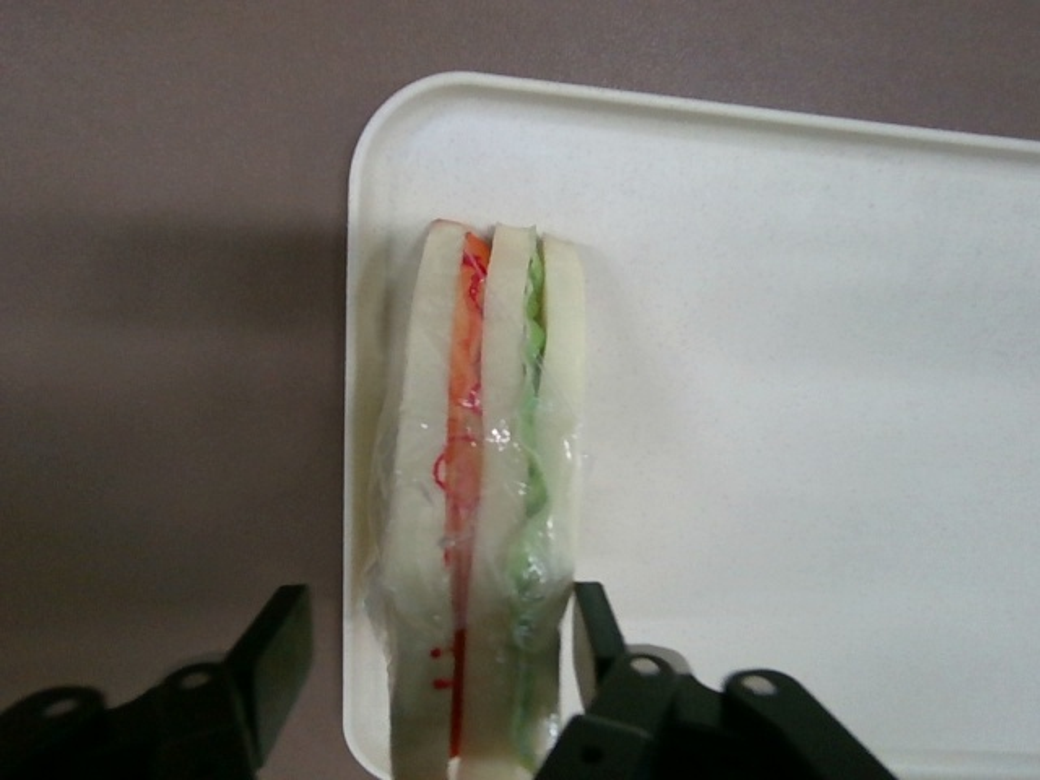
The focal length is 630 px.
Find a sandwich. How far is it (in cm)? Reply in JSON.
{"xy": [475, 572], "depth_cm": 13.7}
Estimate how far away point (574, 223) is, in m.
0.204
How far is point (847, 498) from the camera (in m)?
0.239
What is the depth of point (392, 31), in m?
0.187
